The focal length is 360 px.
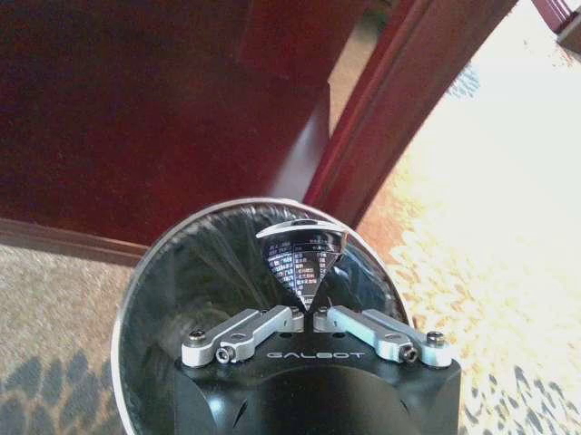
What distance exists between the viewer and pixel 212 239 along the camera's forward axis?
0.306m

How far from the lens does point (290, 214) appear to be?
32.3 centimetres

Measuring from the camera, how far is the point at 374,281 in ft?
1.053

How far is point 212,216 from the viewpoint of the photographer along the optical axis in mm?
297

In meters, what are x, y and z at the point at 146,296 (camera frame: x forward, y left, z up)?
(0.259, 0.102, -0.056)

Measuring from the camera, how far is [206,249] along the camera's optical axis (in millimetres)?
306

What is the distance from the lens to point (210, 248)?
309mm

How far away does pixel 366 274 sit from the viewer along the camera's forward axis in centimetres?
32.7

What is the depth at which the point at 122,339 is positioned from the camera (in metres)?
0.229

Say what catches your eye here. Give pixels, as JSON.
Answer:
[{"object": "shiny printed wrapper", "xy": [302, 256]}]
